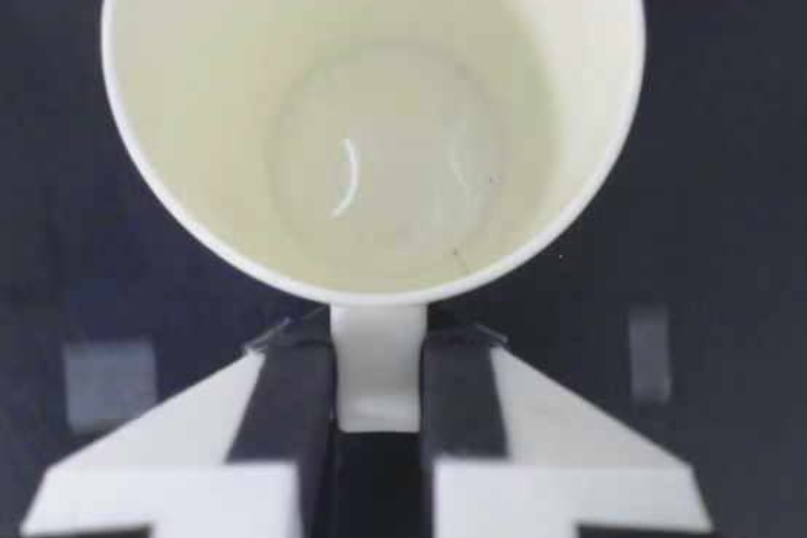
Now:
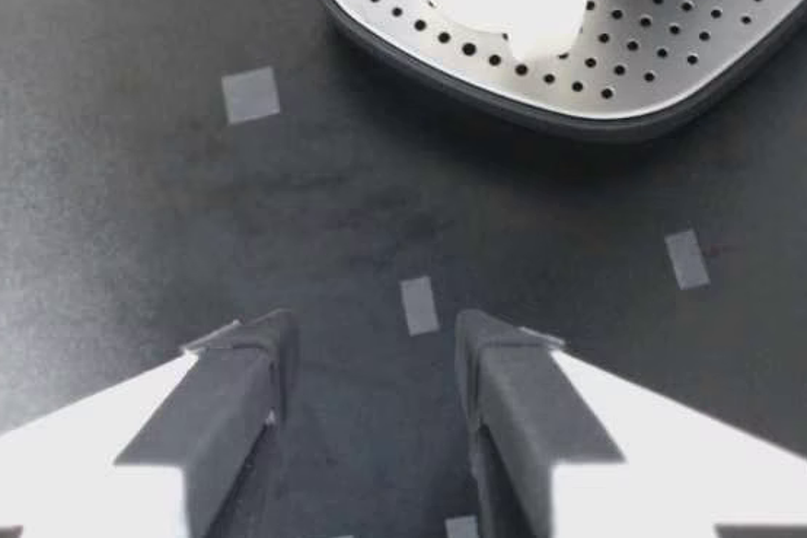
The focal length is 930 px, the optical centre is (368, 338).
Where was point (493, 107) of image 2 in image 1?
out of view
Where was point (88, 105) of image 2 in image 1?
out of view
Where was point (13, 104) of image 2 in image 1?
out of view
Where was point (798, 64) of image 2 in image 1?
out of view
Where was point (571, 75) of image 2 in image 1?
out of view
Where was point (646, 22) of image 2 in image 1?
out of view
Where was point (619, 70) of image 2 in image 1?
out of view
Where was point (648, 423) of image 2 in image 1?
on the gripper
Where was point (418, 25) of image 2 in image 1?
out of view
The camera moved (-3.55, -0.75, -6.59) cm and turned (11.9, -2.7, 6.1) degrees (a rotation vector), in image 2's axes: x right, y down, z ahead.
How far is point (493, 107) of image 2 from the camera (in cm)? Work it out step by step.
Match in image 1: out of view, so can't triangulate
Depth by eye ≈ 28.8 cm
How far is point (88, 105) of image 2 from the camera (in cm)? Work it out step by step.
Match in image 1: out of view, so can't triangulate
Depth by eye ≈ 34.2 cm
